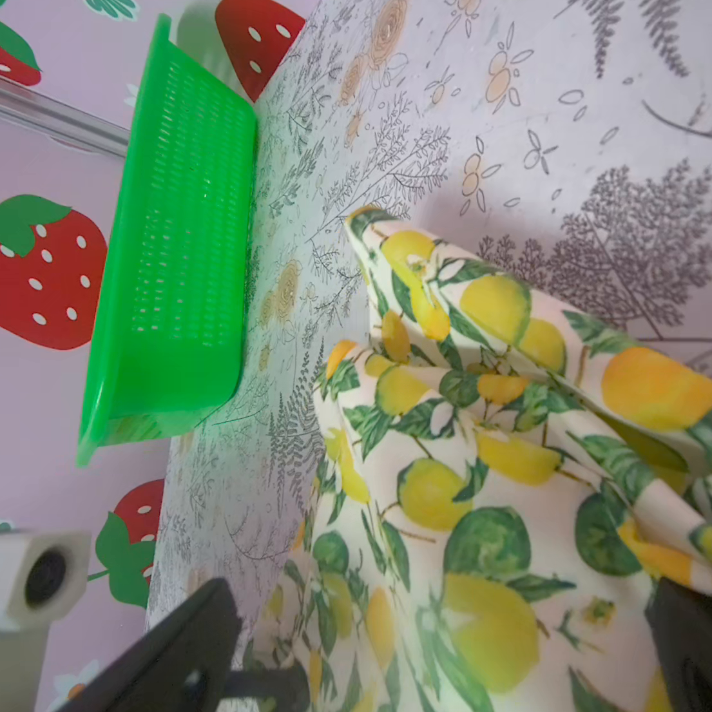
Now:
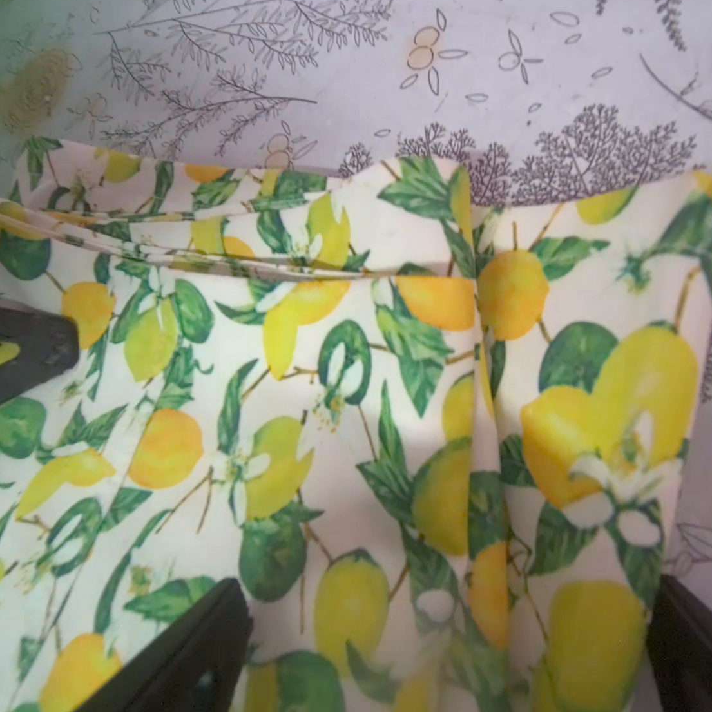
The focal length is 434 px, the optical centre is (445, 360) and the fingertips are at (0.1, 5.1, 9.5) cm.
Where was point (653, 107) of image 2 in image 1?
[663, 150]
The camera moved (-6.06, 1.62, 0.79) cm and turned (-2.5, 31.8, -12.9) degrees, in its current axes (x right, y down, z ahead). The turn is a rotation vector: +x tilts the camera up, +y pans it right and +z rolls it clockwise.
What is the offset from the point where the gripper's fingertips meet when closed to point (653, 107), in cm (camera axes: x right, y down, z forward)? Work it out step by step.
In image 1: (663, 150)
Lens distortion: small
With the camera's turn undone = (663, 150) rotated by (2.5, -31.8, 12.9) degrees = (447, 177)
Shift in x = 447 - 653 = -206 px
Pixels from centre = 447 - 445 = 2 px
Depth = (focal length * move right - pixels from centre * move ahead) / shift = (434 * (-6.06) - 2 * 0.79) / (-206) = (-2630.04 - 1.58) / (-206) = -2631.62 / (-206) = 12.8 cm
Right of the camera ≈ 6.2 cm
Down from the camera ≈ -7.0 cm
From the fingertips = (right, down, depth) - fingertips = (6.2, -7.0, 12.8) - (0.1, 5.1, 9.5) = (6.1, -12.1, 3.3) cm
Between the fingers? no
